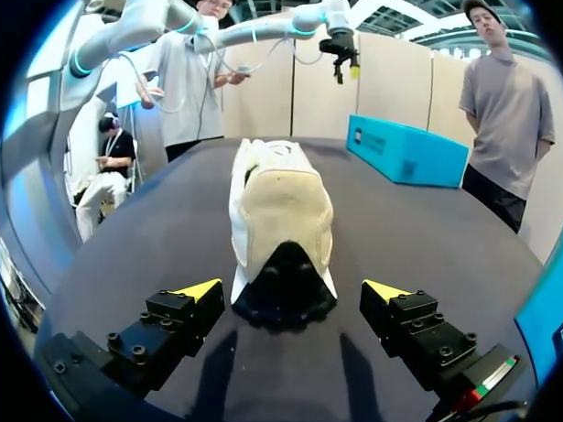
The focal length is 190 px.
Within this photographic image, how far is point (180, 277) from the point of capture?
179 mm

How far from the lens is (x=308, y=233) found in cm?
10.6

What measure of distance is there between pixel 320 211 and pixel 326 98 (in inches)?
69.93

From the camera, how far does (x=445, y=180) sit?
1.350 ft

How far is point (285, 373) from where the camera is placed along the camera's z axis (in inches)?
4.05

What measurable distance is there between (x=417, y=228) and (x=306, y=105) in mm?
1579

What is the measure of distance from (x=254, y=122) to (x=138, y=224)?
64.60 inches

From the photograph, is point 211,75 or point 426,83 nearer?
point 211,75

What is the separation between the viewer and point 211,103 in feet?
2.762

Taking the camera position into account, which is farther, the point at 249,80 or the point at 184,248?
the point at 249,80

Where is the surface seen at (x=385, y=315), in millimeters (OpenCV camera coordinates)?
(50, 51, 73)

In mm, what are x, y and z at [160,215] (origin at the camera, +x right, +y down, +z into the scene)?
(-207, 7, 283)

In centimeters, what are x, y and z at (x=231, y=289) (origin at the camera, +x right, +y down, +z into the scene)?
(-5.0, 7.6, 17.2)

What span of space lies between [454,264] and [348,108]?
1.848m

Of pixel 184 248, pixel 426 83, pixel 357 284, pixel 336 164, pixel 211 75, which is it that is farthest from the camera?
pixel 426 83

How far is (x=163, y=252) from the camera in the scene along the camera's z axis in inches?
8.28

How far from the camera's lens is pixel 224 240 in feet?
0.774

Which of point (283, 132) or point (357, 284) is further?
point (283, 132)

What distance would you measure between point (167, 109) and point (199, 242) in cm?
82.5

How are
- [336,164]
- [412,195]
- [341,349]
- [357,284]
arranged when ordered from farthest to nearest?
[336,164] → [412,195] → [357,284] → [341,349]

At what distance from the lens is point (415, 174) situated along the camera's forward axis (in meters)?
0.401

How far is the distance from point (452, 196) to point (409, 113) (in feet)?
5.578

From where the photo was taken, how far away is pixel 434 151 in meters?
0.367
